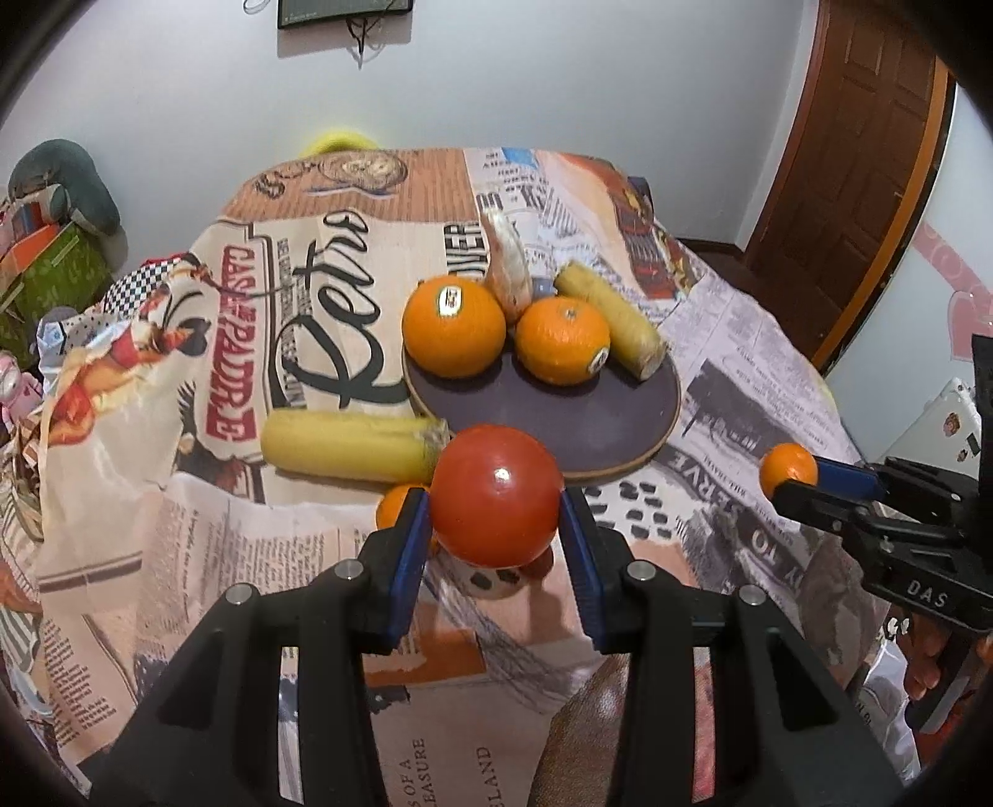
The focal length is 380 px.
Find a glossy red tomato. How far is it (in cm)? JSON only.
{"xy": [494, 495], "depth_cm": 10.6}
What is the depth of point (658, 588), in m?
0.067
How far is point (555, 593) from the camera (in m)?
0.168
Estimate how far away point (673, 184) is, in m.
1.449
